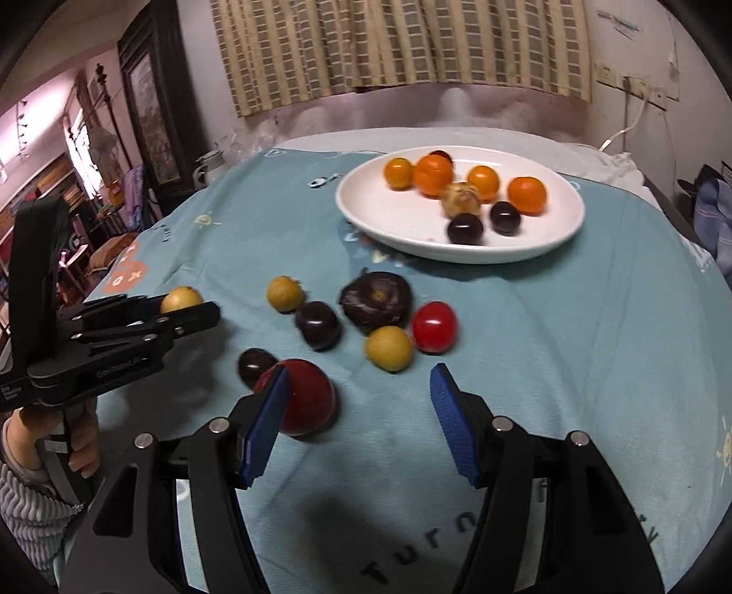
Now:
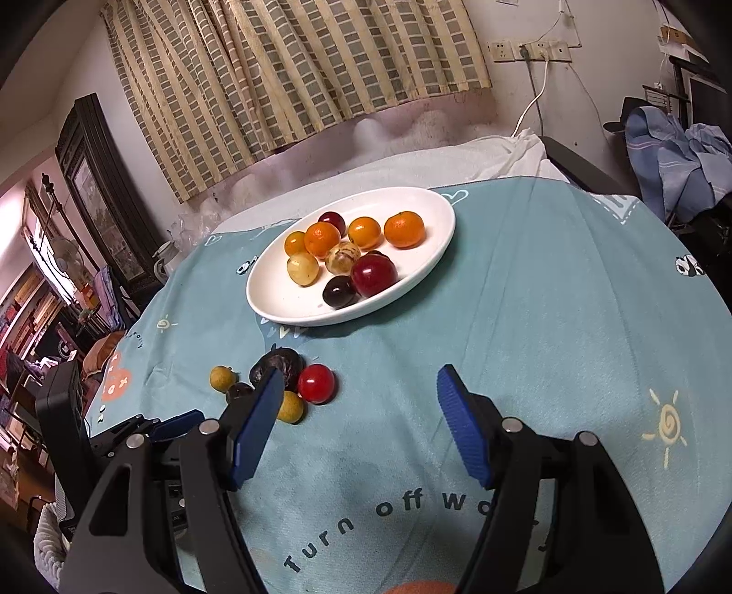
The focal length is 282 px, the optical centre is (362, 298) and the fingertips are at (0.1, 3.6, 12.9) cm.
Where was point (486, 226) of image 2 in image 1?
[604, 222]
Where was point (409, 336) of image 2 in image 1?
[540, 302]
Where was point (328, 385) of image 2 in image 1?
[451, 331]
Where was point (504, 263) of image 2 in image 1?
[625, 262]
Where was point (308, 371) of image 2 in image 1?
[426, 308]
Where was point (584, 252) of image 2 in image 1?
[685, 280]
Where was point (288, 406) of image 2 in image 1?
[394, 346]
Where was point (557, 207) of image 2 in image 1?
[662, 231]
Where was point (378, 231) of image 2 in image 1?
[497, 187]
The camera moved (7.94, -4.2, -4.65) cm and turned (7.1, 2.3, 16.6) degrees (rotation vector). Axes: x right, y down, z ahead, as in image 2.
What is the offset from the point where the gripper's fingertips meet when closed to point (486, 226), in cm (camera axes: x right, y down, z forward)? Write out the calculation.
In image 1: (604, 222)
Lens distortion: too large to triangulate
Depth by eye ≈ 26.5 cm
Right of the camera ≈ 12.8 cm
Down from the camera ≈ -7.4 cm
From the fingertips = (right, down, depth) − fingertips = (12.8, -7.4, 26.5) − (0.1, 3.6, 12.9) = (12.7, -11.0, 13.6) cm
Between the fingers? no
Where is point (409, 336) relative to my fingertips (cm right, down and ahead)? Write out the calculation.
In image 1: (540, 302)
Lens distortion: too large to triangulate
Depth by eye ≈ 22.2 cm
Right of the camera = (x − centre x) × depth ÷ focal length = (409 − 362) × 22.2 ÷ 282 = 3.7 cm
Down from the camera = (y − centre y) × depth ÷ focal length = (336 − 298) × 22.2 ÷ 282 = 3.0 cm
From the fingertips = (right, down, depth) − fingertips = (3.7, 3.0, 22.2) − (0.1, 3.6, 12.9) = (3.6, -0.6, 9.3) cm
Between the fingers? no
